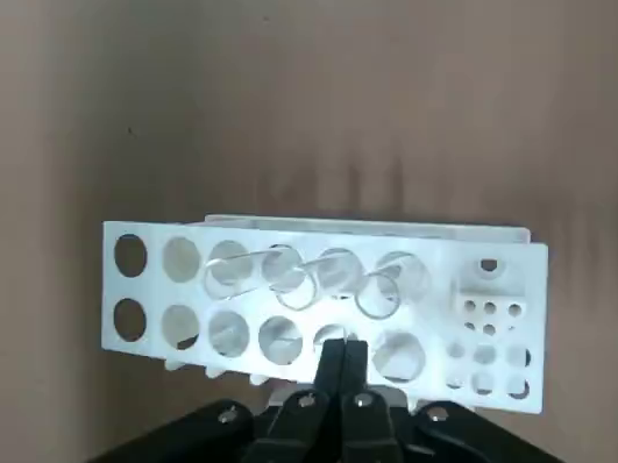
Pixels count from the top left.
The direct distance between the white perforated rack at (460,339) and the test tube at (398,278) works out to 3.6 cm.
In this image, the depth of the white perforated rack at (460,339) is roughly 18.8 cm.
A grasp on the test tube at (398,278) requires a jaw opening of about 1.8 cm.
